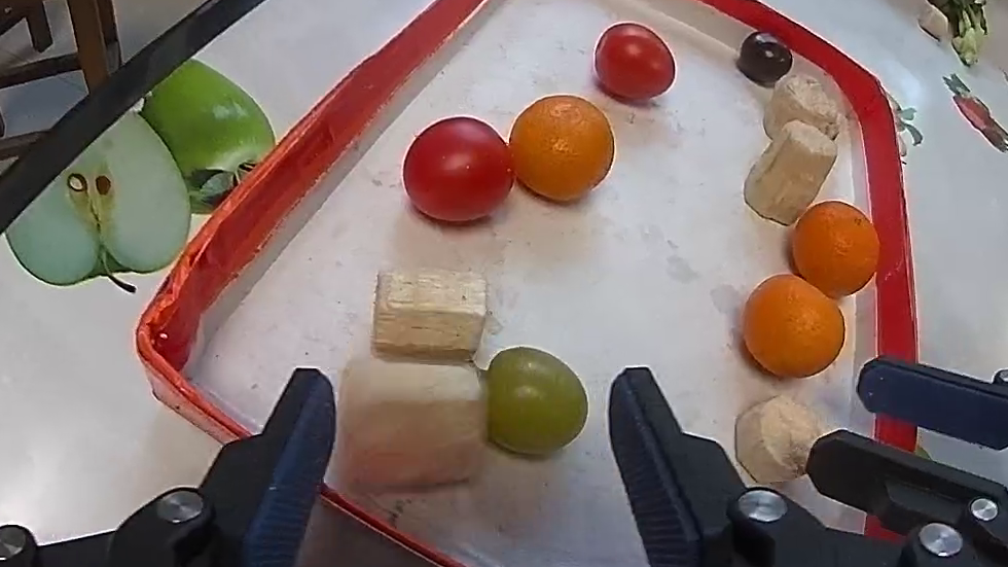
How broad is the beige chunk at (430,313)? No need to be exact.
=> around 3 centimetres
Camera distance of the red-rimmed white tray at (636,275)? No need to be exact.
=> around 20 centimetres
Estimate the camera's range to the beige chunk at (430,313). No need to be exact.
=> around 15 centimetres
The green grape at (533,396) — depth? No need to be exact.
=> around 14 centimetres
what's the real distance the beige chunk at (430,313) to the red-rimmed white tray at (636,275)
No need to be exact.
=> around 8 centimetres
